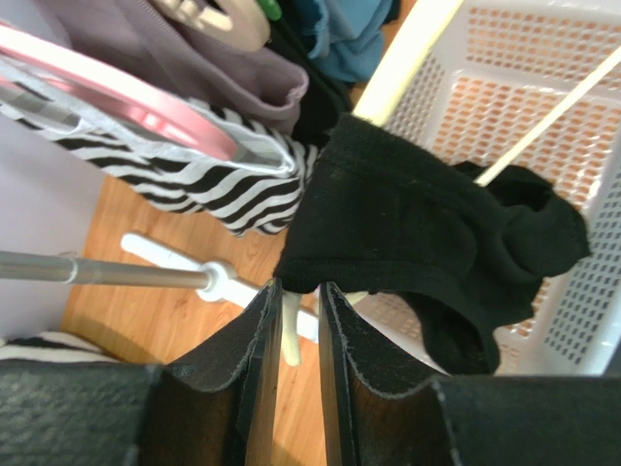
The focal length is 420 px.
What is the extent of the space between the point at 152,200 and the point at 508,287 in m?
0.41

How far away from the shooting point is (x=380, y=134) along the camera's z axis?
129 mm

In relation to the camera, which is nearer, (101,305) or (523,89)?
(523,89)

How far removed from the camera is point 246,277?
596mm

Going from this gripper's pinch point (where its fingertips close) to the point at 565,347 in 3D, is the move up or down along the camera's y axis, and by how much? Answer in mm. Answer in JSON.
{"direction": "down", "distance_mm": 85}

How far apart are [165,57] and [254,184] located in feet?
0.35

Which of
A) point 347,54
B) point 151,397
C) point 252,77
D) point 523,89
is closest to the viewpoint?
point 151,397

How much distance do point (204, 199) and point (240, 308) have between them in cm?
31.5

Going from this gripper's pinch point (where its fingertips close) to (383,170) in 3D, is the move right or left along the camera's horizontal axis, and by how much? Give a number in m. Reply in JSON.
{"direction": "right", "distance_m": 0.027}

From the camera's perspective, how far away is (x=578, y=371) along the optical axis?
34.9 centimetres

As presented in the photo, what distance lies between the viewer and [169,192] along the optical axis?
47.1 centimetres

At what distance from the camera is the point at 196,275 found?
54.5cm

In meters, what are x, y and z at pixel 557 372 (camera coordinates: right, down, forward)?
(0.222, 0.125, 0.376)

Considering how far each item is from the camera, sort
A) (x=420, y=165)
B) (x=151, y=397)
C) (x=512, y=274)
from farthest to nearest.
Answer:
1. (x=512, y=274)
2. (x=420, y=165)
3. (x=151, y=397)

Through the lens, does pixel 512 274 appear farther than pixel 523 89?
No

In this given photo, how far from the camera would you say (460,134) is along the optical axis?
493 millimetres

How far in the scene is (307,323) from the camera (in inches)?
20.84

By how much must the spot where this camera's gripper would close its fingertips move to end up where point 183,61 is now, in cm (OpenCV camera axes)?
(-7.7, -13.0, 11.6)

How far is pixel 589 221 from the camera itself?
0.43 meters

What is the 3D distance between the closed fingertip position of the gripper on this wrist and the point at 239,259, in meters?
0.46

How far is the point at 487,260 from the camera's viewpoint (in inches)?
14.89

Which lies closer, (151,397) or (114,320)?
(151,397)

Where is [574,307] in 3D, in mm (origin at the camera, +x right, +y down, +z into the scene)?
(251, 71, 401)

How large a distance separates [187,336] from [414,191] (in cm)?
55.3

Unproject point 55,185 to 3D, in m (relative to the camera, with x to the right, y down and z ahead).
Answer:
(-0.405, -0.076, 0.657)

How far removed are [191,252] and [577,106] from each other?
529 mm

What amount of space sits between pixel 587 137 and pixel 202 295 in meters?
0.50
